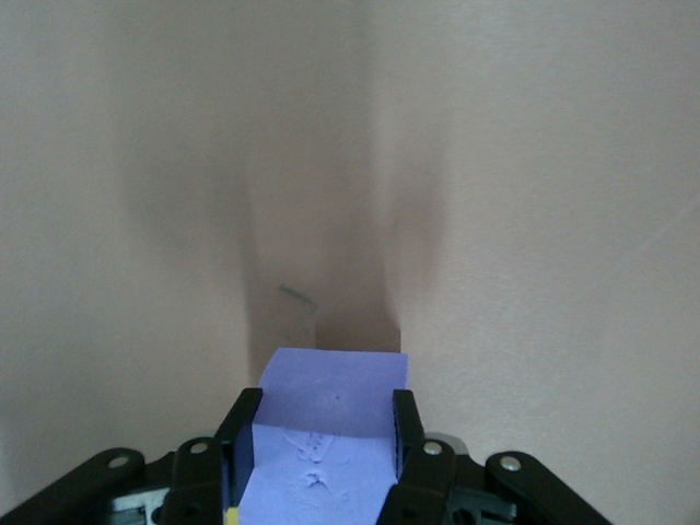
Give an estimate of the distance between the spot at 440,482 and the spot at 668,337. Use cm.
Around 15.1 cm, point to point.

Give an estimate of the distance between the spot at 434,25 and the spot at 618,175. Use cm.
Around 9.7 cm, point to point.

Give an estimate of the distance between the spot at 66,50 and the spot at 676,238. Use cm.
Around 27.8 cm, point to point.

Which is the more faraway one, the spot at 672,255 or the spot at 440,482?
I think the spot at 672,255.

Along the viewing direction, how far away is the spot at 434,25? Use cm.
16.9 cm from the camera.

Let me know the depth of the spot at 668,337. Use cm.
Depth: 18.7 cm.

